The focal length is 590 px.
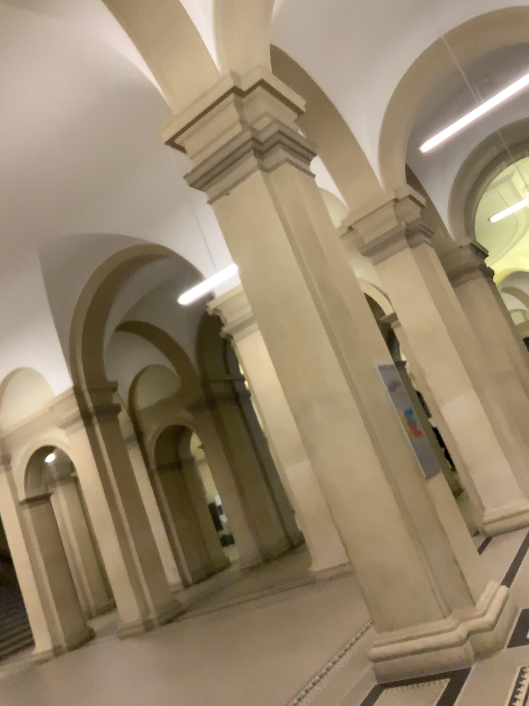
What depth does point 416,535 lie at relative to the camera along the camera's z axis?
4215mm

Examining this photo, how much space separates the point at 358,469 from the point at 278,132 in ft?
9.27

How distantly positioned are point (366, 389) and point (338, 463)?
1.95 ft

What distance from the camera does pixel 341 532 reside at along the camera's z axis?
14.6 feet

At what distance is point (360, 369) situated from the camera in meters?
4.52

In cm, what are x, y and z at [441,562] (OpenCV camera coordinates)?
(126, 154, 420)

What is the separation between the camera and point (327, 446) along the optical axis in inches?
177

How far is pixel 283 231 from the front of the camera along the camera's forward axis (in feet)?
15.6

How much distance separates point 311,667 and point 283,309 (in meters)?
2.94

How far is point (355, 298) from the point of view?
486 centimetres

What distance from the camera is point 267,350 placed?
4828 millimetres

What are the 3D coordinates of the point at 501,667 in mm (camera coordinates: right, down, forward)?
(1472, 1985, 3658)

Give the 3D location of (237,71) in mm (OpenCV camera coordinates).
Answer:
(-215, -2256, 4887)

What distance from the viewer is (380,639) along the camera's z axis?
4.23 meters

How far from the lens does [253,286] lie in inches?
192
